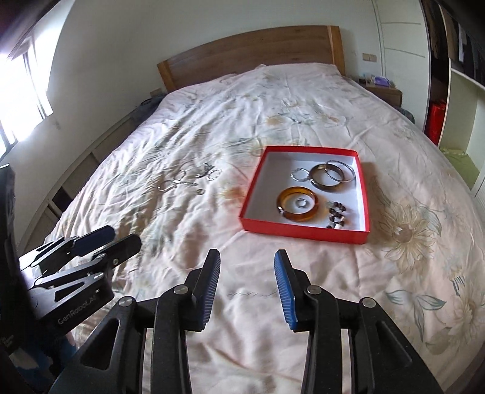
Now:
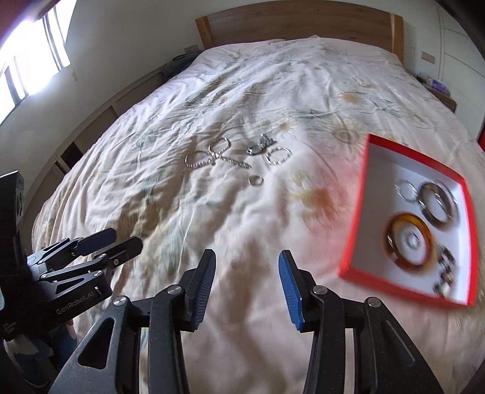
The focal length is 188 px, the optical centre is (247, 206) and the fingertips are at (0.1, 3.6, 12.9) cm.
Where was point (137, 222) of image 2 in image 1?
[131, 228]
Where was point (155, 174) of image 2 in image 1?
[140, 198]
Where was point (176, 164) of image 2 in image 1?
[153, 190]
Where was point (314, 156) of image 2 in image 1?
[233, 169]
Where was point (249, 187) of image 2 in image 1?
[196, 196]
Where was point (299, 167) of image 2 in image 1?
[224, 178]
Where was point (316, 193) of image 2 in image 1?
[233, 190]
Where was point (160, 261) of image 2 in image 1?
[147, 245]
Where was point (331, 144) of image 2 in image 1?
[247, 160]
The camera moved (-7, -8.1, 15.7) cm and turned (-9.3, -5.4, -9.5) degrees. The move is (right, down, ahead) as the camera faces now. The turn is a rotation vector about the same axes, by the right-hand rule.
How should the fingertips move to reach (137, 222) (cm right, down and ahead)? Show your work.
Same point in image 1: (131, 228)
Lens distortion: large, but it mostly cancels out here
Without the rotation = (131, 228) rotated by (9.3, 5.4, 9.5) degrees = (154, 180)
Disparity in y = 180 - 222 = -42 px
Pixels from centre = 180 - 206 = -26 px
Depth = (focal length × move down - pixels from centre × move ahead) / disparity = (188 × (-8.1) - (-26) × 15.7) / (-42) = (-1522.8 - (-408.2)) / (-42) = -1114.6 / (-42) = 26.5 cm
Right of the camera ≈ -17.7 cm
Down from the camera ≈ 2.6 cm
Offset = (right, down, depth) - fingertips = (-17.7, 2.6, 26.5) - (0.1, 3.6, 12.9) = (-17.8, -1.0, 13.6) cm
If I closed now, would that point be between the fingertips? no
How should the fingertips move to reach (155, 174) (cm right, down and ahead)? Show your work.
Same point in image 1: (140, 198)
Lens distortion: large, but it mostly cancels out here
Without the rotation = (140, 198) rotated by (9.3, 5.4, 9.5) degrees = (165, 152)
Disparity in y = 152 - 174 = -22 px
Pixels from centre = 152 - 206 = -54 px
Depth = (focal length × move down - pixels from centre × move ahead) / disparity = (188 × (-8.1) - (-54) × 15.7) / (-22) = (-1522.8 - (-847.8)) / (-22) = -675 / (-22) = 30.7 cm
Right of the camera ≈ -16.6 cm
Down from the camera ≈ -5.8 cm
Offset = (right, down, depth) - fingertips = (-16.6, -5.8, 30.7) - (0.1, 3.6, 12.9) = (-16.7, -9.4, 17.8) cm
If I closed now, would that point be between the fingertips? no
